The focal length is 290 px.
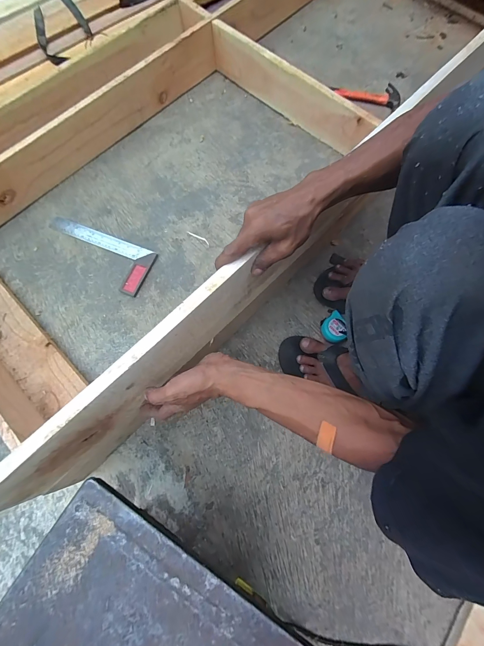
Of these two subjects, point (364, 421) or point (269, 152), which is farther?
point (269, 152)

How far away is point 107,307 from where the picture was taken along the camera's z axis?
0.67 m

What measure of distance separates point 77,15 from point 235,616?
4.585 ft

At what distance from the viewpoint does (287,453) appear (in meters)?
0.57

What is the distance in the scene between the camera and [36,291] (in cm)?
68.5

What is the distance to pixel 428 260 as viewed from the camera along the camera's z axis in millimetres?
208

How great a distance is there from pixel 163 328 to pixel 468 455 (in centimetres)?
31.8

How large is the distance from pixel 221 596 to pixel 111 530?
14.2cm

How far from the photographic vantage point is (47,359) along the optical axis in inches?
23.92

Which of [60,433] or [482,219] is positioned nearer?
[482,219]

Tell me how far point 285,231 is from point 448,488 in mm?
294

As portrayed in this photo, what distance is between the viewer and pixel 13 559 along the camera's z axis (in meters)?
0.54

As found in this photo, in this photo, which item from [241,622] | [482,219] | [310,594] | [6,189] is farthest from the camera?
[6,189]

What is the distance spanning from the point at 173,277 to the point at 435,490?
2.003ft

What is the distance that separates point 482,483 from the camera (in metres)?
0.18

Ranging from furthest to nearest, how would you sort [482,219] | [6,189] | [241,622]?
[6,189], [241,622], [482,219]

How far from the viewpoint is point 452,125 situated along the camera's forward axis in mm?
255

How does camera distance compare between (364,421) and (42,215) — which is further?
(42,215)

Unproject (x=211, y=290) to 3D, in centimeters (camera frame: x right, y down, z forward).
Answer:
(-4.0, -4.3, 38.2)

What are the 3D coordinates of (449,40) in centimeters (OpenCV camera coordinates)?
(65.3, -88.8, 91.3)

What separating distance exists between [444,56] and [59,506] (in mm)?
1554

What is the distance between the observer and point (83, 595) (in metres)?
0.32

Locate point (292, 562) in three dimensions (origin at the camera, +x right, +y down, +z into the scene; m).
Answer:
(0.092, 0.431, 0.522)
